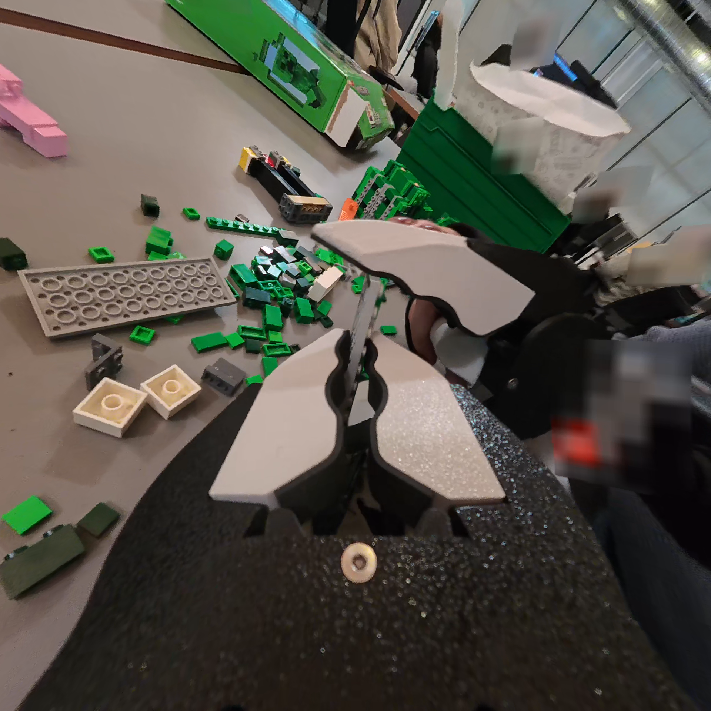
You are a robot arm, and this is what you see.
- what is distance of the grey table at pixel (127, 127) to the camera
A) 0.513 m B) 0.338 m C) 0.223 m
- C)
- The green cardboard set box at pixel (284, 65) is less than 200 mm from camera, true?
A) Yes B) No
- B)
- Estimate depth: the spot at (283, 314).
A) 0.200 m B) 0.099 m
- A)
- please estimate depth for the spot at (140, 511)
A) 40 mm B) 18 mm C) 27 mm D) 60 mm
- D)
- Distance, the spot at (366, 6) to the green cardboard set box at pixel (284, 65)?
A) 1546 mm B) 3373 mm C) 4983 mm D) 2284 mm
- A)
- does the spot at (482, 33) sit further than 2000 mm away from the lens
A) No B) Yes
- B)
